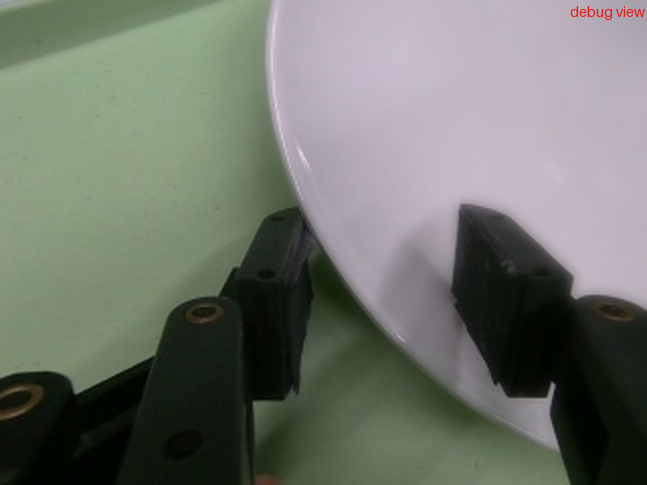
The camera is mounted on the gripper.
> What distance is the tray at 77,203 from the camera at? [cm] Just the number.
11.3
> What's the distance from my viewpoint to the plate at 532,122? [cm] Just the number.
14.0
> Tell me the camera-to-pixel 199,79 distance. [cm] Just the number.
13.6
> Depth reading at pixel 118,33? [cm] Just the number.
13.7
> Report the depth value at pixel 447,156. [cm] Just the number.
12.4
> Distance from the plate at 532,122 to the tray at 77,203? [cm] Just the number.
13.6
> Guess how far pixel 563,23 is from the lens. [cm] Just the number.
16.3
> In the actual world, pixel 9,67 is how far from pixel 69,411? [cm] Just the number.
11.0
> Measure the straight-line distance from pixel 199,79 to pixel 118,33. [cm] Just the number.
2.8
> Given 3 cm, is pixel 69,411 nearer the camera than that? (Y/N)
N
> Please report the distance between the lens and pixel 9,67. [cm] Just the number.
12.4
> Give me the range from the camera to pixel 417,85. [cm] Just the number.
13.0
